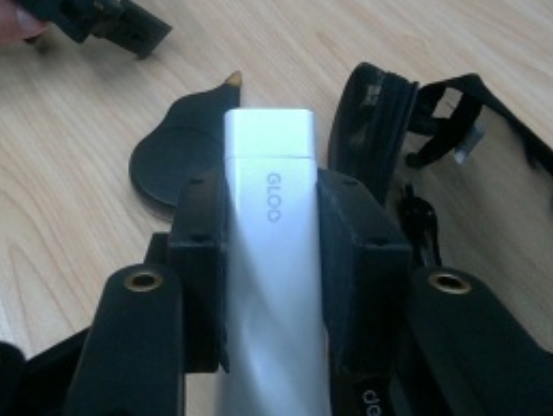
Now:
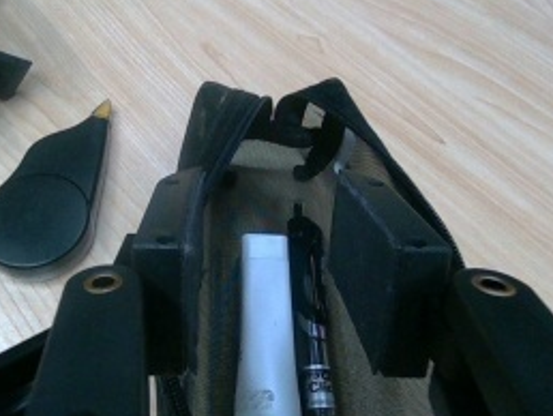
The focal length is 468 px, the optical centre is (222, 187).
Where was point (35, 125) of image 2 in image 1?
[169, 86]
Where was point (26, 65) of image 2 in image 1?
[168, 30]
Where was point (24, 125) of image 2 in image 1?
[159, 85]
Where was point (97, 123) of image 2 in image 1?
[231, 90]
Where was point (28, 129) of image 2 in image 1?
[163, 89]
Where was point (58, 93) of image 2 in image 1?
[188, 60]
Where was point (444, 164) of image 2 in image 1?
hidden
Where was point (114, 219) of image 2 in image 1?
hidden
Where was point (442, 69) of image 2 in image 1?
[538, 82]
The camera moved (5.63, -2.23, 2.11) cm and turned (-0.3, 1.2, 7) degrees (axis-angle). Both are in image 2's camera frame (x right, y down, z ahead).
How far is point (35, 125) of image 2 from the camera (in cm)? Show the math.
Match in image 1: (169, 86)
Lens distortion: small
With the camera's turn undone = (169, 86) rotated by (0.3, -1.2, -7) degrees = (147, 91)
Parallax in x = 147 - 35 = 112 px
Pixels from centre = 147 - 222 = -75 px
Depth = (focal length * move right - pixels from centre * move ahead) / parallax = (468 * 5.63 - (-75) * 2.11) / 112 = (2634.84 - (-158.25)) / 112 = 2793.09 / 112 = 24.9 cm
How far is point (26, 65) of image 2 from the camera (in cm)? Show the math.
Match in image 1: (168, 30)
Lens distortion: small
With the camera's turn undone = (168, 30) rotated by (0.3, -1.2, -7) degrees = (139, 35)
Parallax in x = 139 - 26 = 113 px
Pixels from centre = 139 - 222 = -83 px
Depth = (focal length * move right - pixels from centre * move ahead) / parallax = (468 * 5.63 - (-83) * 2.11) / 113 = (2634.84 - (-175.13)) / 113 = 2809.97 / 113 = 24.9 cm
